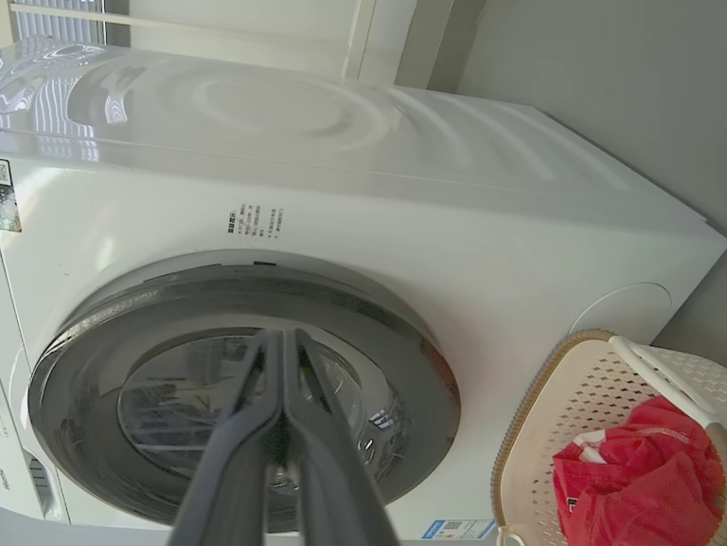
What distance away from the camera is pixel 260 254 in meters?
0.401

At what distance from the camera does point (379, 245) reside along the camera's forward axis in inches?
16.72

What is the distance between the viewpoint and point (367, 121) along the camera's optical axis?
561 mm

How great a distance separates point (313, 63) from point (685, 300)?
2.867 feet

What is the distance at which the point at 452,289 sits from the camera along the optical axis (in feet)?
1.534

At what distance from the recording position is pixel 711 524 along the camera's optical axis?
414 millimetres

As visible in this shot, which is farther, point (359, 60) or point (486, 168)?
point (359, 60)

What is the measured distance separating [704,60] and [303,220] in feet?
1.561

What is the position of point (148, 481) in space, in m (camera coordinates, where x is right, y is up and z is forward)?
(-0.272, -0.268, 0.554)

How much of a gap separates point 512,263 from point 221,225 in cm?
26.7

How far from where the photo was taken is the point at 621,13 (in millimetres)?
674

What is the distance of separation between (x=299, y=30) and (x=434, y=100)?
51.9 centimetres

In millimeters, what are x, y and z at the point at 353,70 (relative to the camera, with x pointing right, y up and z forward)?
(-25, 465, 1078)

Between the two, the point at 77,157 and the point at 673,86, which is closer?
the point at 77,157

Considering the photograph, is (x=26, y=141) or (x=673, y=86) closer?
(x=26, y=141)

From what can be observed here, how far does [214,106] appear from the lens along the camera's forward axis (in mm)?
505

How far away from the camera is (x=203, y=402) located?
52.9cm

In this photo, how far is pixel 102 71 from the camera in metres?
0.534

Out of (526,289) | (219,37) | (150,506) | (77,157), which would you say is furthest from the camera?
(219,37)

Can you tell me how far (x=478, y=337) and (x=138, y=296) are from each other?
340mm

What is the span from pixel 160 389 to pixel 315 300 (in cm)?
24.7

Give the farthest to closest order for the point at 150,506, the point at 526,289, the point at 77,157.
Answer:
the point at 150,506 → the point at 526,289 → the point at 77,157

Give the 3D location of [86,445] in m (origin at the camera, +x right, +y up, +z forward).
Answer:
(-0.315, -0.201, 0.485)
